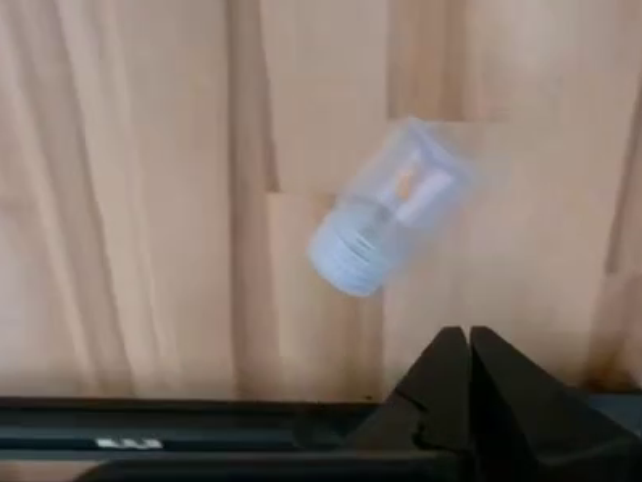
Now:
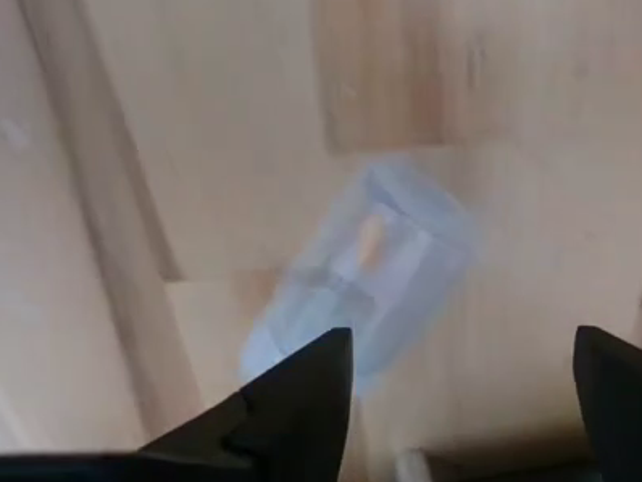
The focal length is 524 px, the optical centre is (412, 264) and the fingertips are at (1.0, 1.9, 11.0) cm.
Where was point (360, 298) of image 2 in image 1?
[392, 220]
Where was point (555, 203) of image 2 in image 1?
[539, 176]
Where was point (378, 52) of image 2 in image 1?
[426, 54]
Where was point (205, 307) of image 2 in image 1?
[289, 213]
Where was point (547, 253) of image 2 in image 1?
[531, 214]
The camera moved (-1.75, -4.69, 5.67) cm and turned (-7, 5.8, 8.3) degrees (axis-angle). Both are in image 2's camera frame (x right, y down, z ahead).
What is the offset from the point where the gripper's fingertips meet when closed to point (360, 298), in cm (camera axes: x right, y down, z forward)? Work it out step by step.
Match in image 1: (392, 220)
Lens distortion: small
Without the rotation = (392, 220) rotated by (7, -5.8, -8.3) degrees = (327, 161)
Shift in y = 161 - 298 = -137 px
Pixels from centre = 161 - 264 = -103 px
Depth = (focal length * move down - pixels from centre * move ahead) / shift = (524 * (-4.69) - (-103) * 5.67) / (-137) = (-2457.56 - (-584.01)) / (-137) = -1873.55 / (-137) = 13.7 cm
Right of the camera = (x - centre x) * depth / focal length = (360 - 412) * 13.7 / 524 = -1.4 cm
Down from the camera = (y - centre y) * depth / focal length = (298 - 264) * 13.7 / 524 = 0.9 cm
Offset = (right, down, depth) - fingertips = (-1.4, 0.9, 13.7) - (1.0, 1.9, 11.0) = (-2.4, -1.0, 2.7) cm
Between the fingers? no
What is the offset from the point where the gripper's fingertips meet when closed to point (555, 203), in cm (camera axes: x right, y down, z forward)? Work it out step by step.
Match in image 1: (539, 176)
Lens distortion: small
Without the rotation = (539, 176) rotated by (7, -5.8, -8.3) degrees = (468, 97)
Shift in y = 97 - 203 = -106 px
Pixels from centre = 97 - 264 = -167 px
Depth = (focal length * move down - pixels from centre * move ahead) / shift = (524 * (-4.69) - (-167) * 5.67) / (-106) = (-2457.56 - (-946.89)) / (-106) = -1510.67 / (-106) = 14.3 cm
Right of the camera = (x - centre x) * depth / focal length = (555 - 412) * 14.3 / 524 = 3.9 cm
Down from the camera = (y - centre y) * depth / focal length = (203 - 264) * 14.3 / 524 = -1.7 cm
Offset = (right, down, depth) - fingertips = (3.9, -1.7, 14.3) - (1.0, 1.9, 11.0) = (2.9, -3.6, 3.3) cm
Between the fingers? no
